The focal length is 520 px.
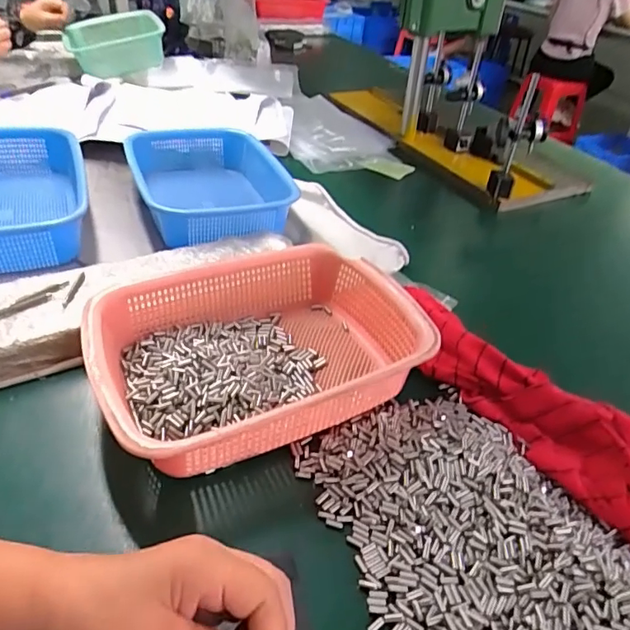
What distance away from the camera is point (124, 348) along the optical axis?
0.508 metres

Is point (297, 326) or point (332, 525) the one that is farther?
point (297, 326)

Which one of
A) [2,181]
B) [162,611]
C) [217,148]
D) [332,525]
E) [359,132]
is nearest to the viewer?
[162,611]

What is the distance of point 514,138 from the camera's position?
2.731ft

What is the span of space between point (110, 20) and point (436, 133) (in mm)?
837

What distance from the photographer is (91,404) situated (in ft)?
1.567

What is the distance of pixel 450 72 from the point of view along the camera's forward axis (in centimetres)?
111.1

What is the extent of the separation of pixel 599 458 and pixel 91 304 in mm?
468

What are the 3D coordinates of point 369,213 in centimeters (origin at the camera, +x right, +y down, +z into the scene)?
(9.9, -18.6, 95.1)

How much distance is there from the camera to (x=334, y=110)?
1.189 meters

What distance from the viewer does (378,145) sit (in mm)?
1045

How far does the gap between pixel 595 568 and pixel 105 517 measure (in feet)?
1.194

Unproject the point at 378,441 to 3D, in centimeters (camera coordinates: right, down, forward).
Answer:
(5.6, 11.0, 44.9)

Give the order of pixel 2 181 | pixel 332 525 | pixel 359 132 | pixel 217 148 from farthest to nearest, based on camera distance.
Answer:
pixel 359 132 → pixel 217 148 → pixel 2 181 → pixel 332 525

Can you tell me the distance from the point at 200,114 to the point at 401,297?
32.56 inches

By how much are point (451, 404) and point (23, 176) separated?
68.3cm

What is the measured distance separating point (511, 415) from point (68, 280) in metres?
0.469

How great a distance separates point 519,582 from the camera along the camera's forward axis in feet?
1.210

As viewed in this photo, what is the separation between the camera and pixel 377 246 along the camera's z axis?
736 mm

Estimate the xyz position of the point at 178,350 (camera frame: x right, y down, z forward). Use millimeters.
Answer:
(-133, 34, 502)

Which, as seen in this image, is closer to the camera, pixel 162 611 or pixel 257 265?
pixel 162 611

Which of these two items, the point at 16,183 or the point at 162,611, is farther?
the point at 16,183

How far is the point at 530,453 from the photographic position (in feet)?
1.509
